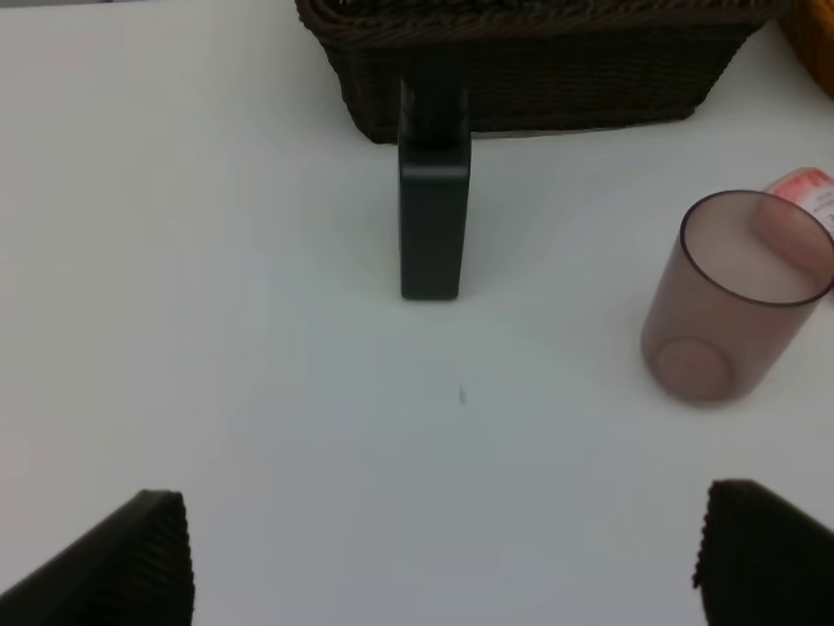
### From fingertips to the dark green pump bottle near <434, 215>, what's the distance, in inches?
The fingertips are 11 in from the dark green pump bottle near <434, 215>.

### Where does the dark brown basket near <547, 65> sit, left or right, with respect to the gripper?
Confirmed: right.

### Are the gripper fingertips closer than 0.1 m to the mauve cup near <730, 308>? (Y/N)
N.

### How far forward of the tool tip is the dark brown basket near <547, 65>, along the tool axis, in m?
I'd say 0.40 m.

